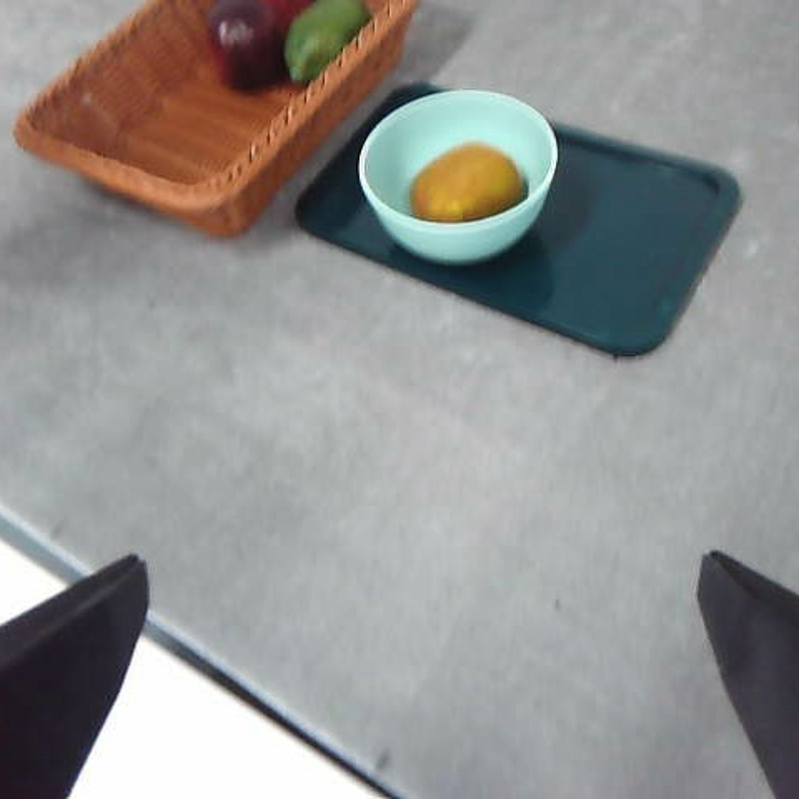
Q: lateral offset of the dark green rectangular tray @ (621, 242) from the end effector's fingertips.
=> 12.7 centimetres right
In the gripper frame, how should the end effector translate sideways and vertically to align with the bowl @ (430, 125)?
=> 0.5 centimetres right, 6.0 centimetres up
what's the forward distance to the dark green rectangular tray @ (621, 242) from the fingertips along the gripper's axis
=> 37.9 centimetres
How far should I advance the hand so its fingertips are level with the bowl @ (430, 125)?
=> 42.1 centimetres
